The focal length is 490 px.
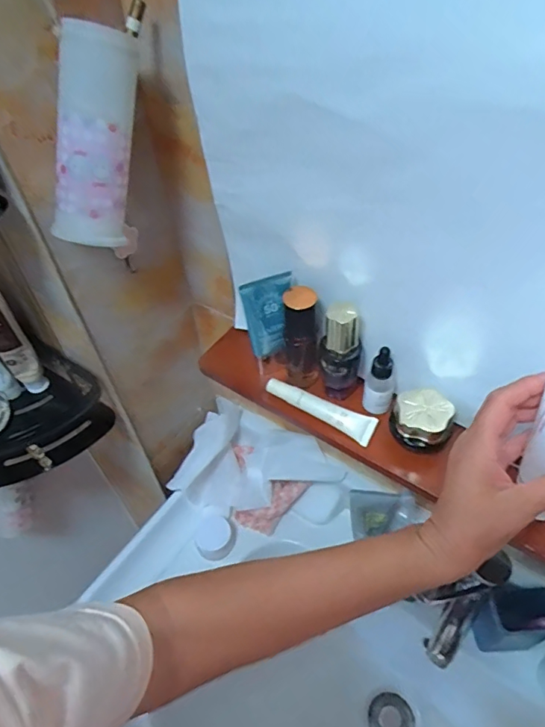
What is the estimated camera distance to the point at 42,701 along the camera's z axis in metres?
0.246

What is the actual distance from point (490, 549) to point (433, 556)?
0.037m

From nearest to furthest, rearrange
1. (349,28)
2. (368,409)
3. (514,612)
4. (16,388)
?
(349,28), (368,409), (514,612), (16,388)

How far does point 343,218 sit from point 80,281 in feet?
0.880

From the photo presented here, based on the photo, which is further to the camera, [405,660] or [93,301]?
[405,660]

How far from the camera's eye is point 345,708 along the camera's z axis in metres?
0.674

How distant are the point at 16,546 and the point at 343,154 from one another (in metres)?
0.764

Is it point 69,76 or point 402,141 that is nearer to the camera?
point 402,141

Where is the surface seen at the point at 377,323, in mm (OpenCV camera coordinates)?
(98, -37, 455)

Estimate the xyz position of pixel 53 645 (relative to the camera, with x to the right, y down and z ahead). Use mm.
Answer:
(-126, 162, 279)

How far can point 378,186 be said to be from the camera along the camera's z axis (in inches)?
13.98

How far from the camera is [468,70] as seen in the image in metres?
0.276

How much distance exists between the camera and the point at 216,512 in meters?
0.716

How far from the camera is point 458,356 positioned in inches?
16.47

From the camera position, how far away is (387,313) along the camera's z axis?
1.448 ft

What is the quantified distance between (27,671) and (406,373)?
36.5 centimetres

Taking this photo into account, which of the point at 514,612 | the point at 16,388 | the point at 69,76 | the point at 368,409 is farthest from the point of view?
the point at 16,388

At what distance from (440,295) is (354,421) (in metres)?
0.151

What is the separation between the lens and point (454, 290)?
1.268ft

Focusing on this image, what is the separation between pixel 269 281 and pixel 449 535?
26.3cm

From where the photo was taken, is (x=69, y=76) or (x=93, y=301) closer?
(x=69, y=76)

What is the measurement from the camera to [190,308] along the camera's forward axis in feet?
2.131

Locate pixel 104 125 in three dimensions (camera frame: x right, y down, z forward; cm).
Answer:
(-12.9, -18.3, 37.3)
